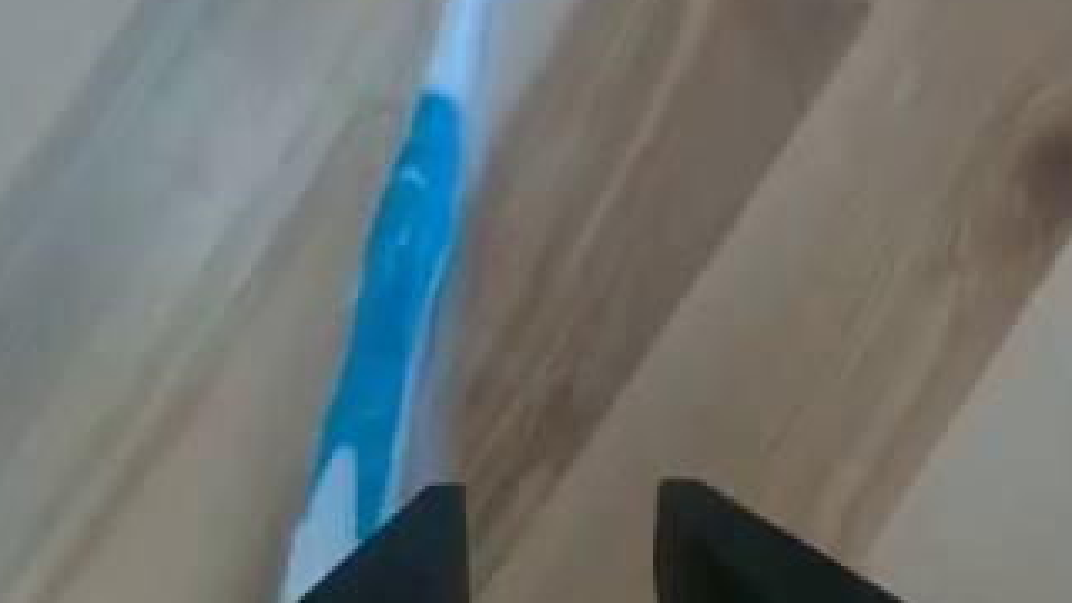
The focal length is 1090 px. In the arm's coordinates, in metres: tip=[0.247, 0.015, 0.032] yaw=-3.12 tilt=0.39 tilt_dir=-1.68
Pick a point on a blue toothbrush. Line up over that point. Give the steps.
Blue toothbrush: at (393, 313)
Going straight down, the gripper lands at: (528, 468)
Error right in the image ≈ -0.019 m
Error up in the image ≈ 0.022 m
Image right, in the arm's axes = (cos(yaw), sin(yaw)) = (cos(-3.12), sin(-3.12)) = (-1.000, -0.022)
Image up, in the arm's axes = (-sin(yaw), cos(yaw)) = (0.022, -1.000)
Move = error right × image right + error up × image up = -0.019 × (-1.000, -0.022) + 0.022 × (0.022, -1.000) = (0.019, -0.022) m
Target = tip + move = (0.247, 0.015) + (0.019, -0.022) = (0.266, -0.007) m
Distance to move = √(0.019² + (-0.022)²) = 0.029 m
Lined up before moving (within 0.02 m)? 0.029 ≥ 0.02, so no
